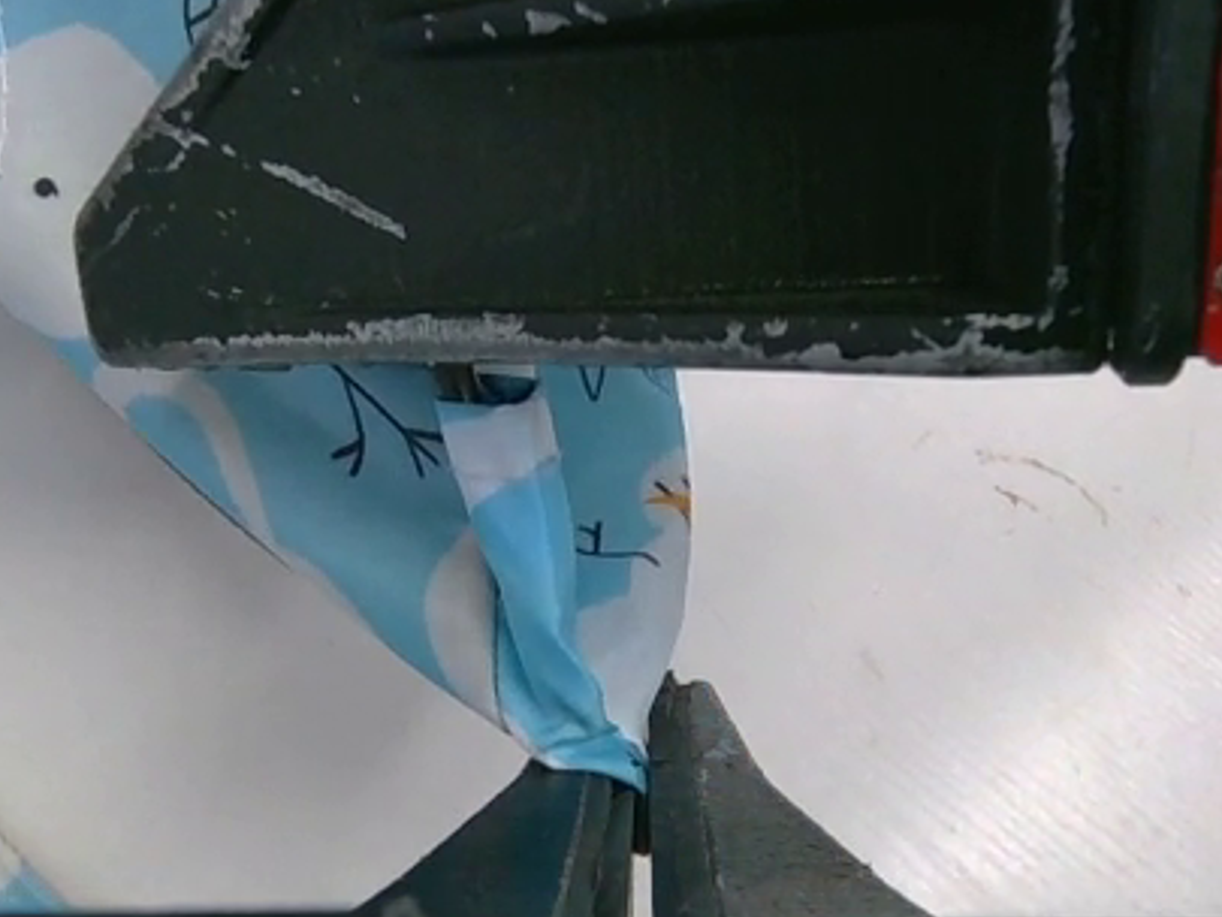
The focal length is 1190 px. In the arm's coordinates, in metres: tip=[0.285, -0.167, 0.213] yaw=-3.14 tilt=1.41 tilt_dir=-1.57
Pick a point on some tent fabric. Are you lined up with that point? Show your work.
Tent fabric: at (547, 616)
Spot straight below the gripper: (647, 707)
Offset right in the picture ≈ -0.009 m
Offset up in the picture ≈ -0.003 m
Picture right, in the arm's axes = (cos(yaw), sin(yaw)) = (cos(-3.14), sin(-3.14)) = (-1.000, -0.002)
Picture up, in the arm's axes = (-sin(yaw), cos(yaw)) = (0.002, -1.000)
Move = offset right × picture right + offset up × picture up = -0.009 × (-1.000, -0.002) + (-0.003) × (0.002, -1.000) = (0.009, 0.003) m
Target = tip + move = (0.285, -0.167) + (0.009, 0.003) = (0.294, -0.164) m
Length of the move = √(0.009² + 0.003²) = 0.009 m
Lined up (within 0.02 m)? 0.009 < 0.02, so yes
